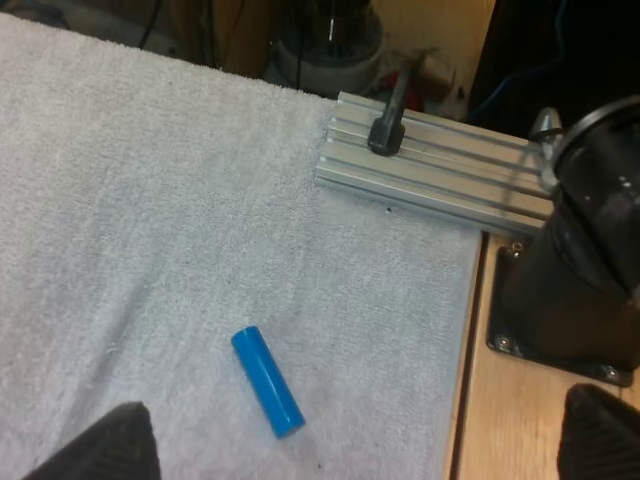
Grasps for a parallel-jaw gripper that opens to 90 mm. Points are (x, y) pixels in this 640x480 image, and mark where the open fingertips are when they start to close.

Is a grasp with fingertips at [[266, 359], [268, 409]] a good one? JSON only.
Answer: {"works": false, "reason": "too_narrow"}

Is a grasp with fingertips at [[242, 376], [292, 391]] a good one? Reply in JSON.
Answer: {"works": false, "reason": "too_narrow"}

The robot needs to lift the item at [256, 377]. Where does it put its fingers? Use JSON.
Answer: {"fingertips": [[235, 398], [297, 368]]}

